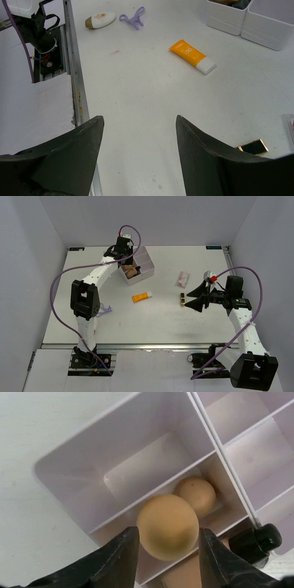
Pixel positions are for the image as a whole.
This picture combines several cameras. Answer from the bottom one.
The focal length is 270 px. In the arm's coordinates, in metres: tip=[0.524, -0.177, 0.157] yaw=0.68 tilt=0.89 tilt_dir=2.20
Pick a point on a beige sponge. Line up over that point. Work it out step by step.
Beige sponge: at (166, 524)
Where the gripper would land: (167, 531)
Offset right in the picture ≈ 0.000 m
Offset up in the picture ≈ 0.004 m
Picture right, in the arm's axes = (cos(yaw), sin(yaw)) = (cos(0.68), sin(0.68)) = (0.778, 0.629)
Picture up, in the arm's axes = (-sin(yaw), cos(yaw)) = (-0.629, 0.778)
Move = offset right * picture right + offset up * picture up = 0.000 * (0.778, 0.629) + 0.004 * (-0.629, 0.778) = (-0.003, 0.003) m
New position = tip + move = (0.524, -0.177) + (-0.003, 0.003) = (0.521, -0.174) m
Distance to move = sqrt((-0.003)^2 + 0.003^2) = 0.004 m
Lined up before moving (within 0.02 m)? 0.004 < 0.02, so yes
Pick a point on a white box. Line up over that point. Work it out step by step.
White box: at (72, 466)
Where the gripper would land: (167, 531)
Offset right in the picture ≈ -0.058 m
Offset up in the picture ≈ 0.039 m
Picture right, in the arm's axes = (cos(yaw), sin(yaw)) = (cos(0.68), sin(0.68)) = (0.778, 0.629)
Picture up, in the arm's axes = (-sin(yaw), cos(yaw)) = (-0.629, 0.778)
Move = offset right * picture right + offset up * picture up = -0.058 * (0.778, 0.629) + 0.039 * (-0.629, 0.778) = (-0.070, -0.006) m
New position = tip + move = (0.524, -0.177) + (-0.070, -0.006) = (0.454, -0.183) m
Distance to move = sqrt((-0.070)^2 + (-0.006)^2) = 0.070 m
Lined up before moving (within 0.02 m)? 0.070 >= 0.02, so no
